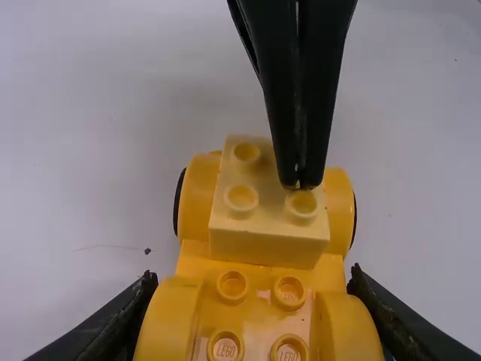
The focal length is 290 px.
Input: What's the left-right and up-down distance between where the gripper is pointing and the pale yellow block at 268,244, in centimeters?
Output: Right 0.5 cm / up 2.2 cm.
